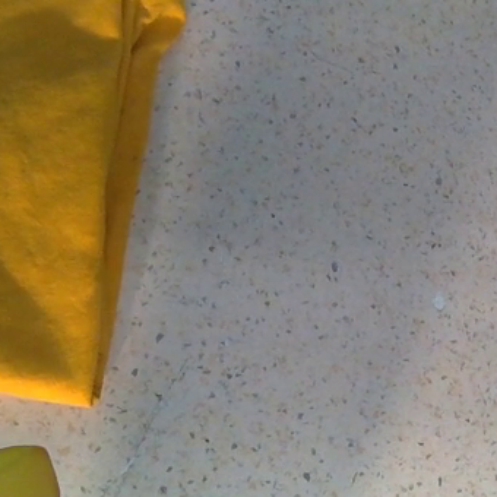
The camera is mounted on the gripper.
**Move the jaws to point at the cloth near (x=12, y=44): how far each way?**
Left by 14.1 cm, then up by 4.9 cm

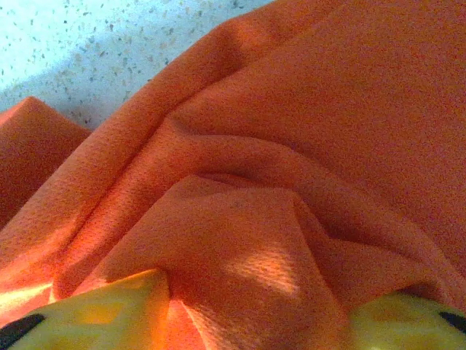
**Move the jaws to point at the cloth near (x=284, y=170): how far each way?**
Right by 1.5 cm, then up by 3.4 cm

